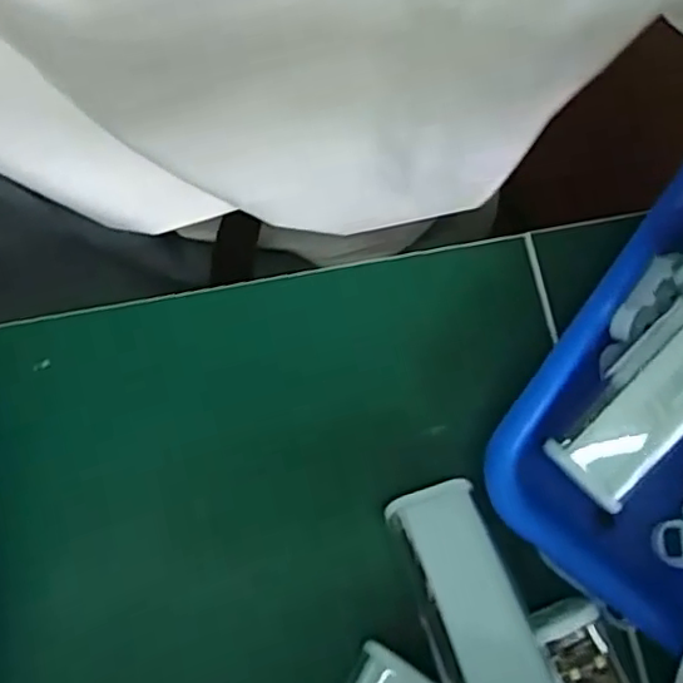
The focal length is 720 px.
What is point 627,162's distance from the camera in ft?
1.523

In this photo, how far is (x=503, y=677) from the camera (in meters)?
0.275

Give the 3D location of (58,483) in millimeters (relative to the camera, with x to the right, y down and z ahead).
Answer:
(-148, 72, 386)

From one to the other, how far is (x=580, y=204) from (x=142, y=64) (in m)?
0.361

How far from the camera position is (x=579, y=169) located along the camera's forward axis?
49.9 centimetres

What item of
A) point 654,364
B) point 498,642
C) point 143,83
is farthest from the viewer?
point 654,364

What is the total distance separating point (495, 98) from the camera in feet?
0.891

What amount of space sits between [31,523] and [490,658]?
23.5cm

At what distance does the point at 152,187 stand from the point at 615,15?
20.1 cm

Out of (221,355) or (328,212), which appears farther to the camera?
(221,355)

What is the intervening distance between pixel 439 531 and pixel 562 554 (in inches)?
2.05

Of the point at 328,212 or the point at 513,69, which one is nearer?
the point at 513,69

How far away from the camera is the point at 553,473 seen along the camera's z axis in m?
0.334

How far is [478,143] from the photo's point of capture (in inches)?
11.93

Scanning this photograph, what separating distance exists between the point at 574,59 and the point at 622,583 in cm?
21.2

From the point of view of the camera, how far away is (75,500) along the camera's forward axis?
389 mm

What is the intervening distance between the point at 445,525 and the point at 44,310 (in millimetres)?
259

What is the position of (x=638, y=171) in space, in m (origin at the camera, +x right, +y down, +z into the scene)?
(0.192, -0.112, 0.456)

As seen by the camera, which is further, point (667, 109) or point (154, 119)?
point (667, 109)

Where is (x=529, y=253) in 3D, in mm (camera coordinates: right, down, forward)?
(95, -46, 363)

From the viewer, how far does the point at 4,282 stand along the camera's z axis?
0.422m

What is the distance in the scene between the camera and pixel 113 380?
0.402 meters

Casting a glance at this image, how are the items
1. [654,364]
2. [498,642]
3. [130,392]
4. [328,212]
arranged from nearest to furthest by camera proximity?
[498,642]
[654,364]
[328,212]
[130,392]
